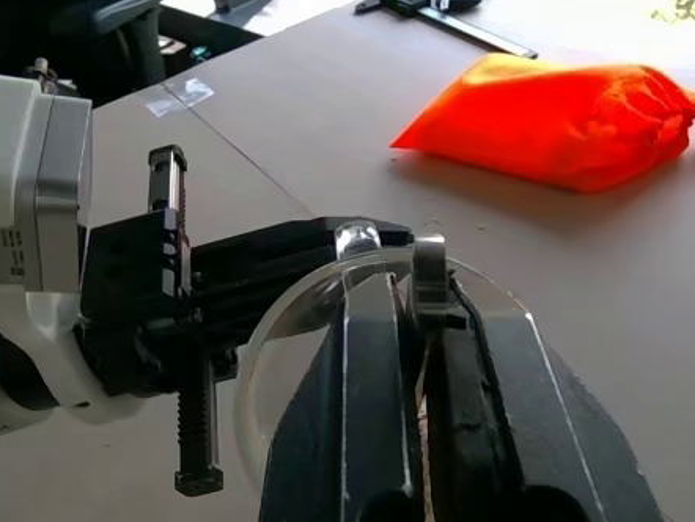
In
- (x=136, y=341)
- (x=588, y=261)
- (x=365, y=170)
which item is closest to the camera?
(x=136, y=341)

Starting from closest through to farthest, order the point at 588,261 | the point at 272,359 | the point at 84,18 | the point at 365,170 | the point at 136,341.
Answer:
1. the point at 272,359
2. the point at 136,341
3. the point at 588,261
4. the point at 365,170
5. the point at 84,18

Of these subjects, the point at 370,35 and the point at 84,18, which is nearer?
the point at 370,35

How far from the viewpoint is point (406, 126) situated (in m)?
0.508

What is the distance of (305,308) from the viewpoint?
0.469 ft

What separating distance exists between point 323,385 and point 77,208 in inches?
3.86

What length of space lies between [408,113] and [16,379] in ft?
1.315

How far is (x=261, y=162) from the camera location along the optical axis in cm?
50.5

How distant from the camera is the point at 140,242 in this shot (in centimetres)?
18.3

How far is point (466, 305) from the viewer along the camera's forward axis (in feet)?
0.271

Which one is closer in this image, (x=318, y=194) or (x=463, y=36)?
(x=318, y=194)

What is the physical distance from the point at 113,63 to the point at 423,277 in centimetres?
102.3

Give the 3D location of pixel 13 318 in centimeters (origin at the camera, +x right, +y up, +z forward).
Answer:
(-8.6, -1.5, 16.0)

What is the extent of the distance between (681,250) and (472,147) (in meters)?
0.151

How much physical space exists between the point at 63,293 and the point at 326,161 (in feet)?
1.106

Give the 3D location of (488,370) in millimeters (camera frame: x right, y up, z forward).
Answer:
(16, -13, 71)

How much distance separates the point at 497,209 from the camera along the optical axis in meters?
0.418

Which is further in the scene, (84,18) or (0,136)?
(84,18)

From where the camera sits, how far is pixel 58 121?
0.152 meters

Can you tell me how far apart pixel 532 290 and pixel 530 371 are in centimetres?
30.6

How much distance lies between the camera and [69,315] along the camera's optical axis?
0.175m

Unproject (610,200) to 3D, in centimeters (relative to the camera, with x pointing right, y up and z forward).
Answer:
(17.6, 4.0, 41.0)

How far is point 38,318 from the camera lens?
0.163 meters
